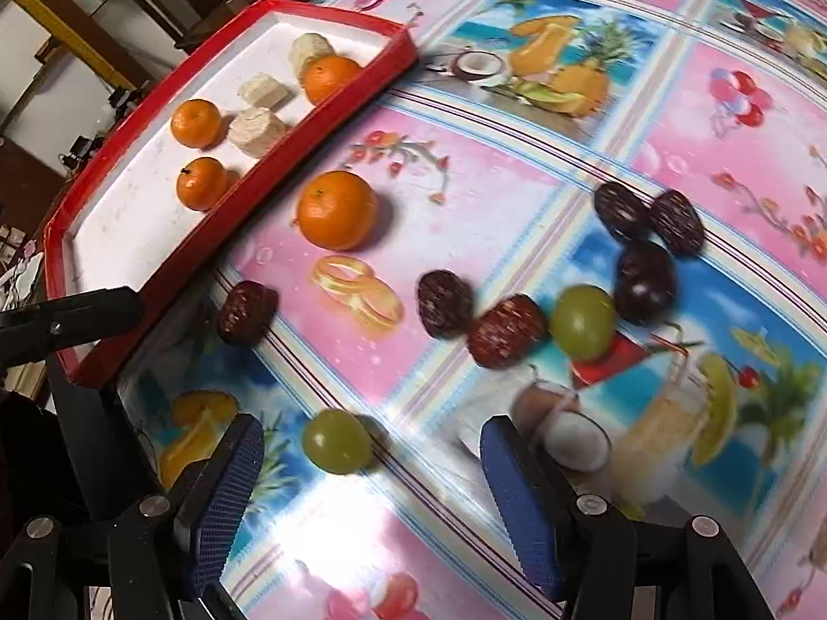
**Question:** Can you estimate how wide the green grape located at <337, 442> actually is in inches?
**Answer:** ~1.0 inches.

**Question:** Camera-to-red-rimmed white tray located at <119, 229> range in inches?
**Answer:** ~11.4 inches.

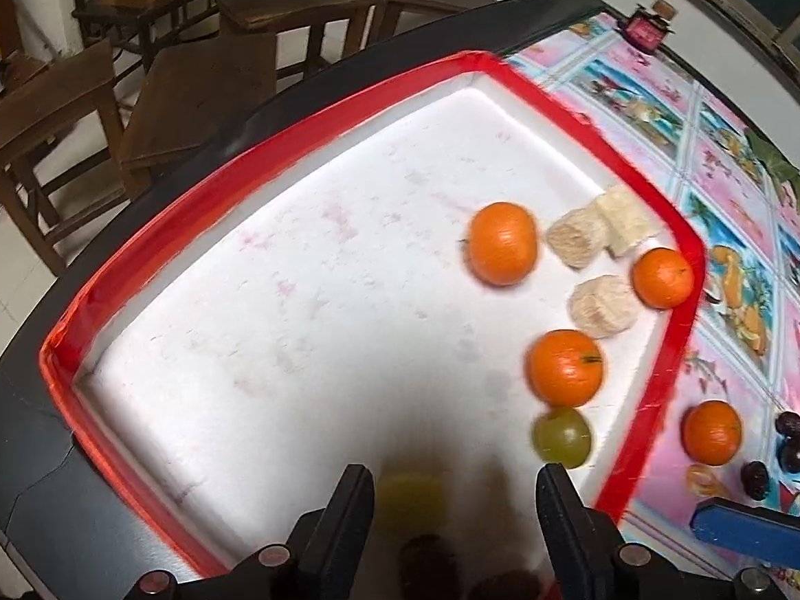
**Question:** Can you estimate how wide the orange located at <503, 238> actually is in inches?
**Answer:** ~1.2 inches.

**Question:** Camera-to-orange located at <503, 238> range in inches?
**Answer:** ~6.5 inches.

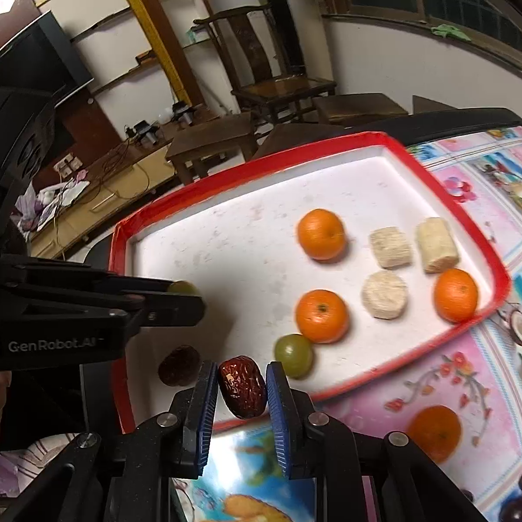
**Question:** Can you estimate how wide the wrinkled red date located at <243, 388> actually is in inches?
**Answer:** ~0.8 inches.

**Question:** Camera-to-wrinkled red date located at <243, 388> range in inches?
**Answer:** ~4.4 inches.

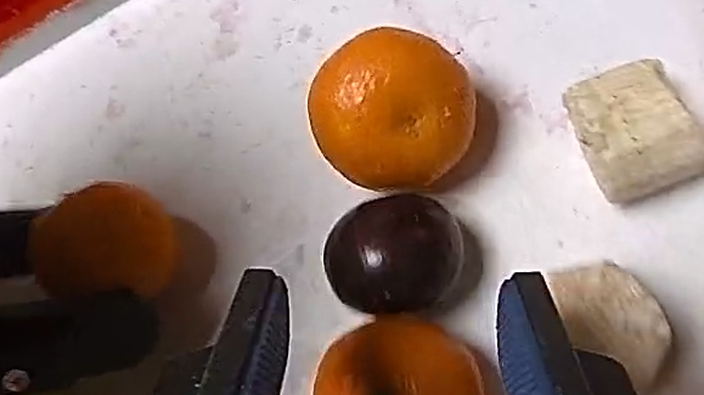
**Question:** Can you estimate how wide the dark purple round fruit located at <396, 248> actually is in inches?
**Answer:** ~1.1 inches.

**Question:** Camera-to-dark purple round fruit located at <396, 248> range in inches?
**Answer:** ~5.9 inches.

